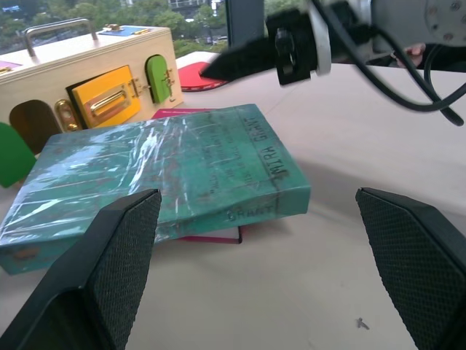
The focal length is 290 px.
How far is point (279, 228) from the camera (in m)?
0.259
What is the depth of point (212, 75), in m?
0.280
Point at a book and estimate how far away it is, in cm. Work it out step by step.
Pixel: (223, 173)
Edges: (10, 209), (286, 151)
Apparent size = sqrt((286 - 10)**2 + (209 - 151)**2) = 282 px
Real size ~ 22.8 cm
Depth = focal length * real size / apparent size = 290 * 22.8 / 282 = 23.4 cm
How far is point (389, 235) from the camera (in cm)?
8.2
